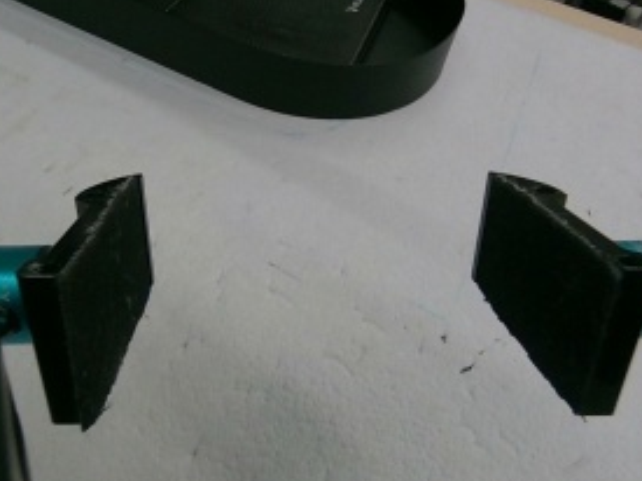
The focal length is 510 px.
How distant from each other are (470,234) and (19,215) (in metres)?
0.172

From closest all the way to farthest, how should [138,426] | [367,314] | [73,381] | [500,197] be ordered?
[73,381]
[500,197]
[138,426]
[367,314]

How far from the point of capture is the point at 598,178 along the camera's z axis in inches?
9.57

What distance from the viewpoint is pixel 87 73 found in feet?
0.753

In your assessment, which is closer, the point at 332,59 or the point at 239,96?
the point at 239,96

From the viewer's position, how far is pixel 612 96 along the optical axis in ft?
0.944

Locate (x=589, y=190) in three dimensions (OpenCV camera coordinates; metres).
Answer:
(0.118, -0.022, 0.237)

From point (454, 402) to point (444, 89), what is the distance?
16.7 centimetres

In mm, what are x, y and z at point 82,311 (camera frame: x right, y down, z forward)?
(-37, 11, 76)

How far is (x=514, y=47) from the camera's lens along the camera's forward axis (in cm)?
30.5

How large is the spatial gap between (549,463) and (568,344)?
8.8cm

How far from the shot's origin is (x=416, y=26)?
0.297m

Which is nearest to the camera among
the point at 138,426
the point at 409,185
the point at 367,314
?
the point at 138,426

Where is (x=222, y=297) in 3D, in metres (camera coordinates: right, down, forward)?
(-0.034, 0.019, 0.170)

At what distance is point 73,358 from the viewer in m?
0.073

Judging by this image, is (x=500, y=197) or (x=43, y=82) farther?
(x=43, y=82)

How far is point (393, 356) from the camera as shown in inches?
6.65

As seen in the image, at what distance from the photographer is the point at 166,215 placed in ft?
0.613

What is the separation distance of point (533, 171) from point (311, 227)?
11.1 centimetres

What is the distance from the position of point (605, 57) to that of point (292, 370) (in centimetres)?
27.8

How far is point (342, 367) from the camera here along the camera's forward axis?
6.43 inches

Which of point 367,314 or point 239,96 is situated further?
point 239,96

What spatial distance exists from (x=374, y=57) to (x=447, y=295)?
0.481 ft
